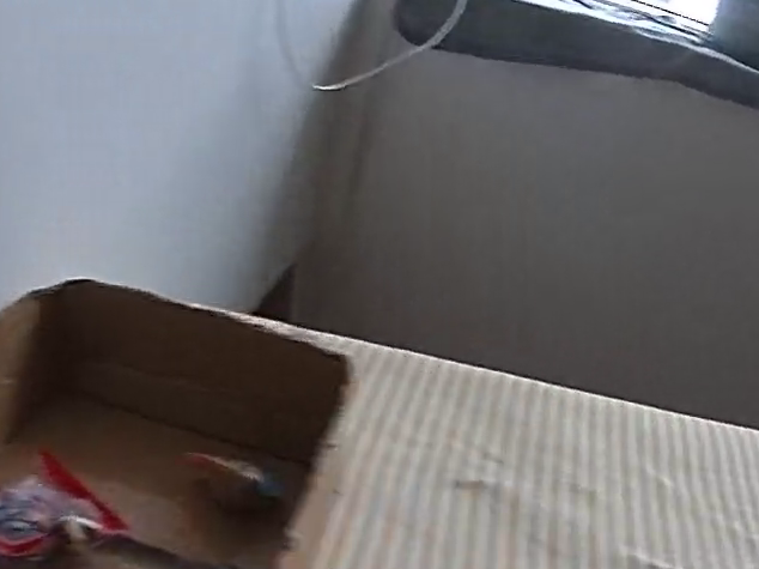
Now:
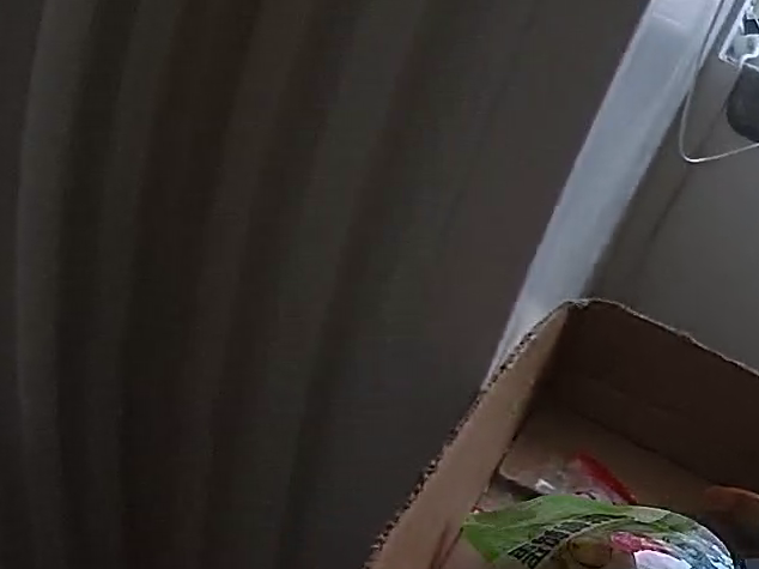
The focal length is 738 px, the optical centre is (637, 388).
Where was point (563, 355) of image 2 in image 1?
[54, 344]
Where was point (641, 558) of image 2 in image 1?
moved
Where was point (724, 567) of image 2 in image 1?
moved
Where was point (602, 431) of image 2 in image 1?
[113, 412]
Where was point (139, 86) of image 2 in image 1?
out of view
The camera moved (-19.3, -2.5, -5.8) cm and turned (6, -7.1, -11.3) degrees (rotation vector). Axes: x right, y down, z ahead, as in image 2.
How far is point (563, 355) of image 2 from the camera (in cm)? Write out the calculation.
Match in image 1: (54, 344)
Lens distortion: too large to triangulate
Depth ≈ 36.1 cm
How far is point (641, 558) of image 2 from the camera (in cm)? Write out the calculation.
Match in image 1: it moved, so can't triangulate
Depth ≈ 11.3 cm
